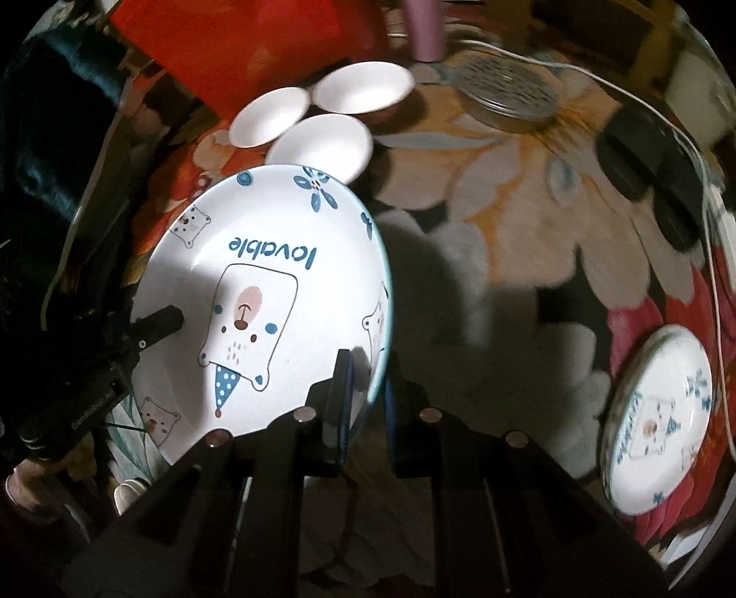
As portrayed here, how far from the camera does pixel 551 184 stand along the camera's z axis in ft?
0.79

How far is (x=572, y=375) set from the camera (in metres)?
0.20

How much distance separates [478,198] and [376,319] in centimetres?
20.3

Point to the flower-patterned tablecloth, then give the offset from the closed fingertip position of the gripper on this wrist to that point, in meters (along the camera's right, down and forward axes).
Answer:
[506,257], offset (0.131, -0.069, 0.108)

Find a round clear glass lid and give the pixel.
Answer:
(511,92)

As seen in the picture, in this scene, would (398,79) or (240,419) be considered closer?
(240,419)

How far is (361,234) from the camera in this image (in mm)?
129

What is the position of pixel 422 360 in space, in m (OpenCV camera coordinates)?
(0.051, 0.058, 0.235)

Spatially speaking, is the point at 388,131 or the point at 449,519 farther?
the point at 388,131

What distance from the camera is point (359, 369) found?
123 mm

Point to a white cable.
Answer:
[644,101]

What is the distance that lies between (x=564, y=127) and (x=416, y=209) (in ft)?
0.82

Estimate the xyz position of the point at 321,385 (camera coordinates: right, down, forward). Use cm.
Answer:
(-1.5, 3.4, 9.9)

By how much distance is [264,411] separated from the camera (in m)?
0.14

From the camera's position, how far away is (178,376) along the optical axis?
15.7 centimetres

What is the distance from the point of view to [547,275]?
22.5 cm

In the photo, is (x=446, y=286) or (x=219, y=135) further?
(x=219, y=135)

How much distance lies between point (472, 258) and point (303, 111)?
0.812 ft

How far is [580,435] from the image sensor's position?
182 millimetres

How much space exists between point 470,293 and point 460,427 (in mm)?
185

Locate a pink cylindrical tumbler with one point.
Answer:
(425, 27)
